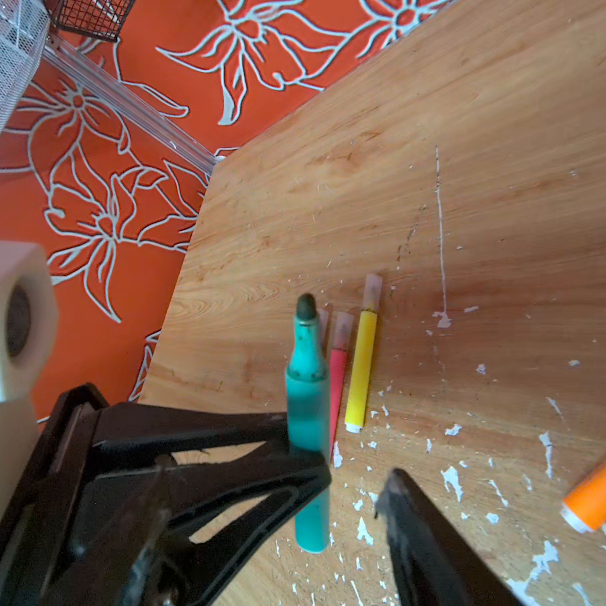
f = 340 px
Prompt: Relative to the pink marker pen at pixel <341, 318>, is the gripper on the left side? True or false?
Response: True

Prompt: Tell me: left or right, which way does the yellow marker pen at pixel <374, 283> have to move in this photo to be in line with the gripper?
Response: Left

